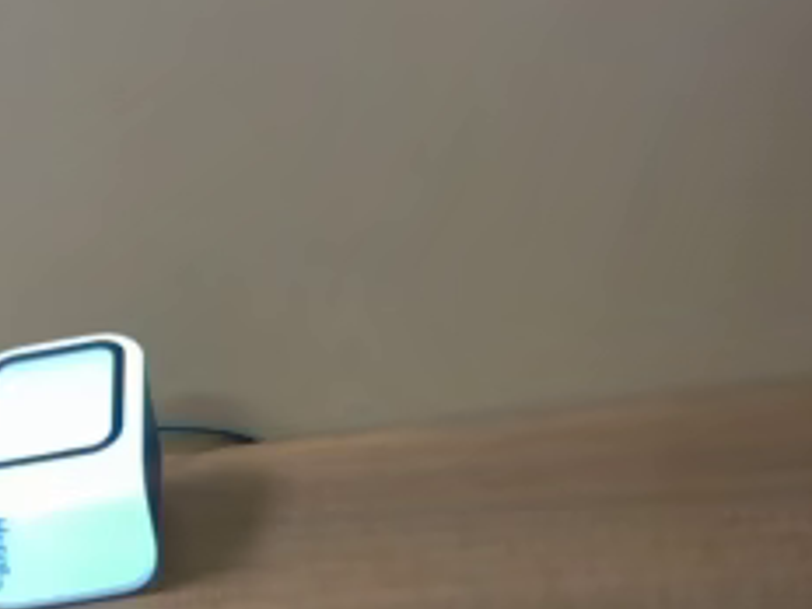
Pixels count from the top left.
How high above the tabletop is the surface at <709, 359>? The surface at <709, 359> is 16 mm above the tabletop.
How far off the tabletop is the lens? The lens's height over the tabletop is 258 mm.
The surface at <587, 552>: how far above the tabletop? Measured up from the tabletop, the surface at <587, 552> is at 0 mm.
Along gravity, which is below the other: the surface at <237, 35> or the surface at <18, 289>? Of the surface at <237, 35> and the surface at <18, 289>, the surface at <18, 289> is lower.
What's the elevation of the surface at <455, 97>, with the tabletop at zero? The surface at <455, 97> is 171 mm above the tabletop.
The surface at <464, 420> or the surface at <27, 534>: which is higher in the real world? The one that's higher is the surface at <27, 534>.
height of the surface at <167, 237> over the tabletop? The surface at <167, 237> is 124 mm above the tabletop.
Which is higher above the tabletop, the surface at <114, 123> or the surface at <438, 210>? The one that's higher is the surface at <114, 123>.
